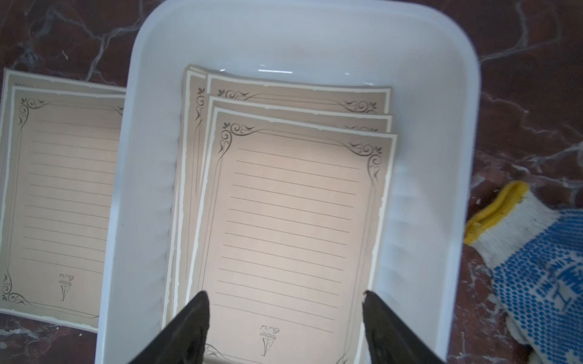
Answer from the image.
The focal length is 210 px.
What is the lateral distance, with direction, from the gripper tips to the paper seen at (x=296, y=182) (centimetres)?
right by 1.0 centimetres

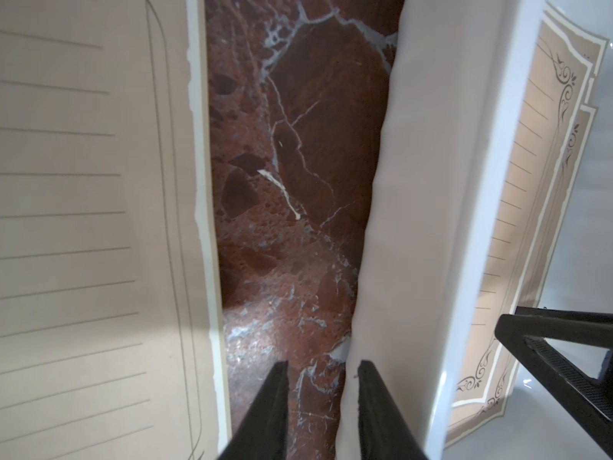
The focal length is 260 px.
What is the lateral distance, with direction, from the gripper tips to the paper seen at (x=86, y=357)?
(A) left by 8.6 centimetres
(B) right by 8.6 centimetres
A

